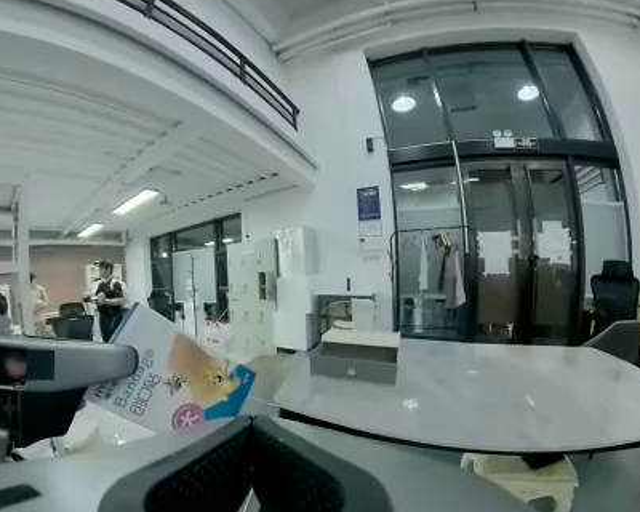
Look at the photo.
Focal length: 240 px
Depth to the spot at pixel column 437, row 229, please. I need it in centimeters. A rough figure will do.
303
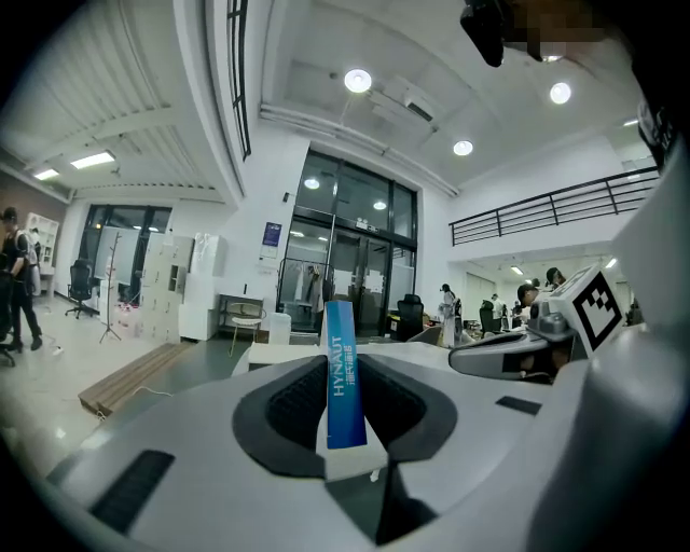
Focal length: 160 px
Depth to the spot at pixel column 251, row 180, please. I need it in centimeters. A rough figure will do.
272
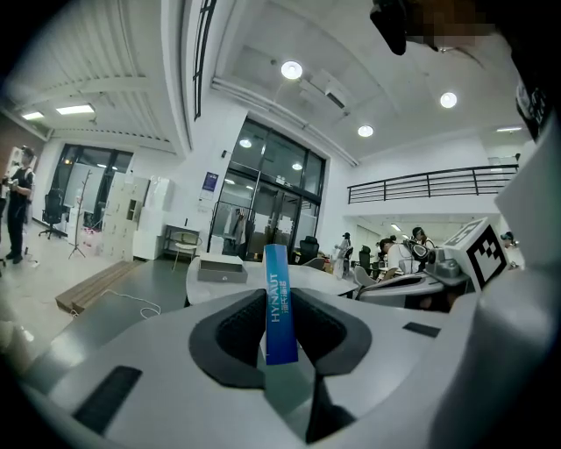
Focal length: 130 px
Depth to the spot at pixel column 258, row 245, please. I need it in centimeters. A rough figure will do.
377
